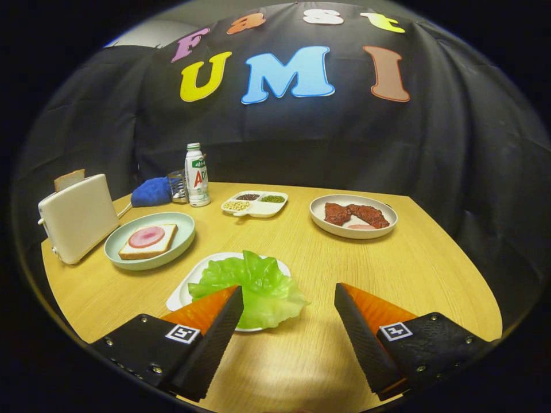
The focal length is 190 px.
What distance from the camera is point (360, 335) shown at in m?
0.07

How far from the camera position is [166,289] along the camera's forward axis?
0.21 meters

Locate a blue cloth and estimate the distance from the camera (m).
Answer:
(151,191), 0.546 m

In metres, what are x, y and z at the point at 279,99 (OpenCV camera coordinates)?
(0.006, -0.446, 0.579)

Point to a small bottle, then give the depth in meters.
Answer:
(197,175), 0.506 meters

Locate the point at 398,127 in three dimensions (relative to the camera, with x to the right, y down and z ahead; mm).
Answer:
(409, -321, 487)

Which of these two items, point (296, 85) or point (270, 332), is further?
point (296, 85)

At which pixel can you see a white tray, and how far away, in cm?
(183, 293), 19.6 cm

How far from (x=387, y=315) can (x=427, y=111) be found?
74.2cm

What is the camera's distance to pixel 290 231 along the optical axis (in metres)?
0.39

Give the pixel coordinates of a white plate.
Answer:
(352, 229)

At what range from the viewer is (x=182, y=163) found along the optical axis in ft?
2.79

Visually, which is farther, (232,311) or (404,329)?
(232,311)

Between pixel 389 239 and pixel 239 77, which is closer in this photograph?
pixel 389 239

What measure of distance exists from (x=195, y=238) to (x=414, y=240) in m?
0.46

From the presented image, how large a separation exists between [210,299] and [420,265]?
31.8cm

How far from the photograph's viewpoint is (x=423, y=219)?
0.39 m

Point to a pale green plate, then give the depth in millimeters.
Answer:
[177, 248], 266 millimeters

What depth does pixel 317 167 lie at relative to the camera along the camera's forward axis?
64.5 centimetres

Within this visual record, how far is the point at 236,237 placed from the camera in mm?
372

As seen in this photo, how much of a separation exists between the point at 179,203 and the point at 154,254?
354mm

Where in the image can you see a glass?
(177, 186)

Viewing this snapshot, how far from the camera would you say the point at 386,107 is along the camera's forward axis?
18.58 inches
